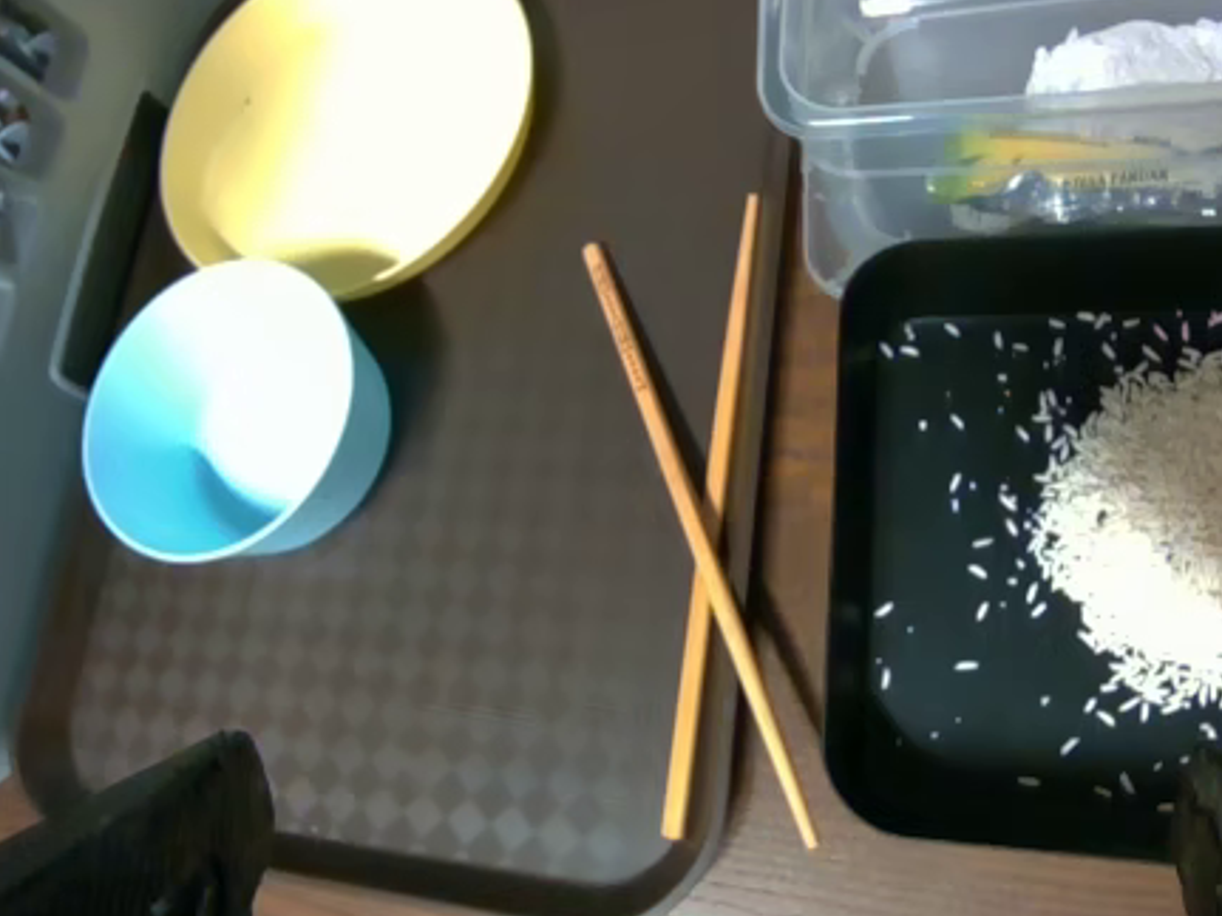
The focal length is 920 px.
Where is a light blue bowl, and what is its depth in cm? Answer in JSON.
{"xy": [236, 440], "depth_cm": 39.1}
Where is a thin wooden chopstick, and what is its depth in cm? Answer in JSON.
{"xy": [670, 460], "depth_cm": 33.5}
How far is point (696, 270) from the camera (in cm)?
36.1
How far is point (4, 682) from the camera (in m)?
0.37
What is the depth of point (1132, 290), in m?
0.31
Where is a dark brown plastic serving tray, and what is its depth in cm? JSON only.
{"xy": [954, 769], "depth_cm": 29.5}
